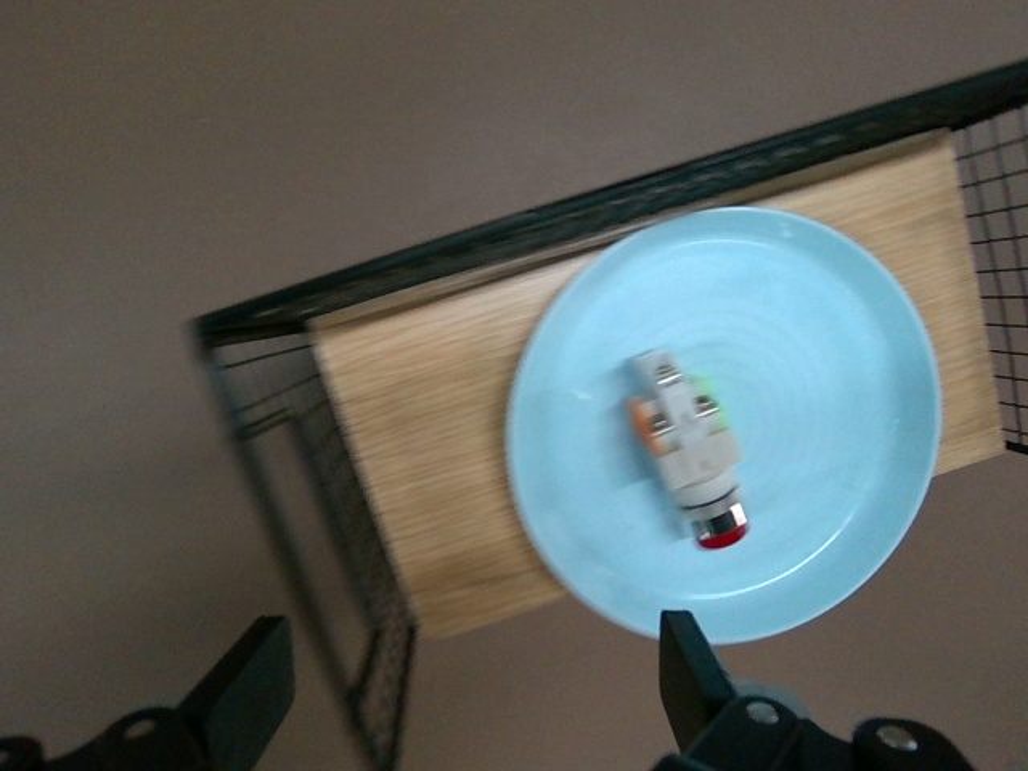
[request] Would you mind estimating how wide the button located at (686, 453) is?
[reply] Around 3.3 centimetres.
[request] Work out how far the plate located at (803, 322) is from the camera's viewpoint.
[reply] Around 26.5 centimetres.
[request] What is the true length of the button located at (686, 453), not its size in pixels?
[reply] Around 8.7 centimetres.
